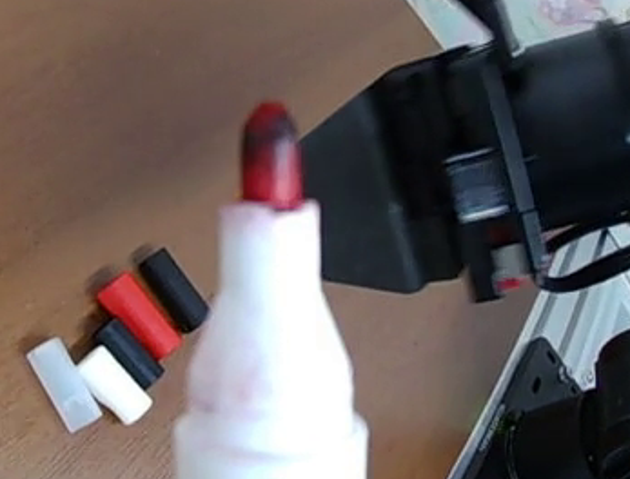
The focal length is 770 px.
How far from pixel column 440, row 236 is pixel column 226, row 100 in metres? 0.230 m
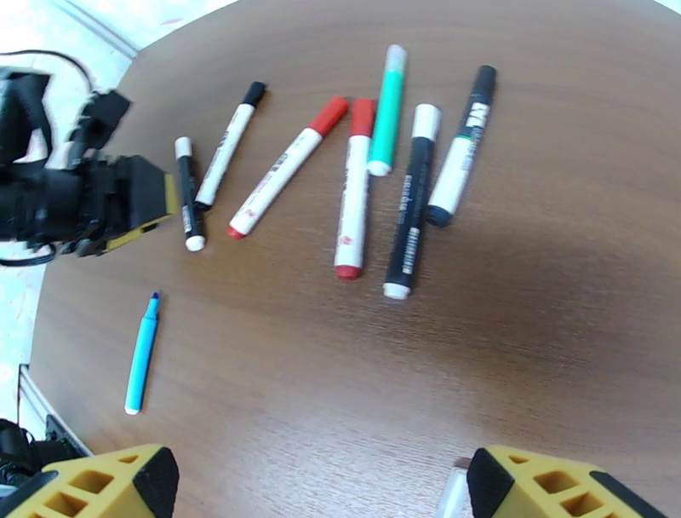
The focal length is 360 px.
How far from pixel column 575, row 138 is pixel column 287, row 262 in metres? 0.239 m
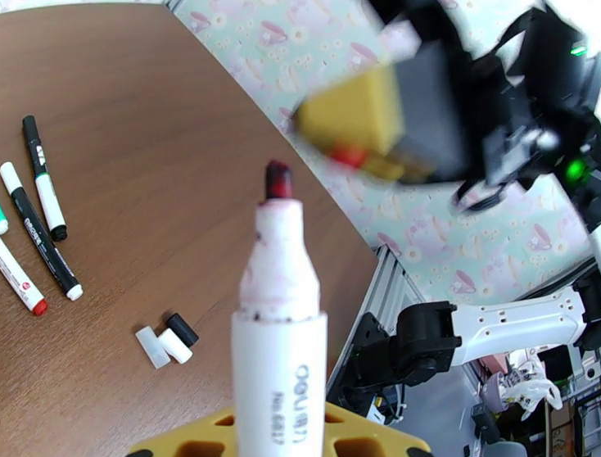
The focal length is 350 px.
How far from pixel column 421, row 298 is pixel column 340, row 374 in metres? 0.367 m
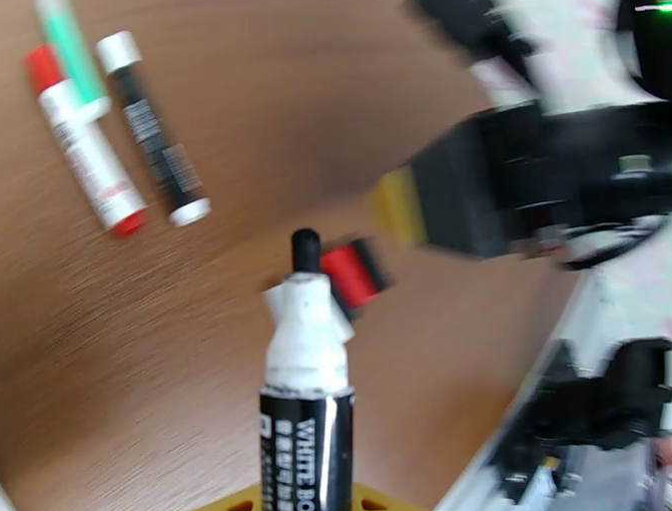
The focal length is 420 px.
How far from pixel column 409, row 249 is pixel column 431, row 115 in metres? 0.168 m
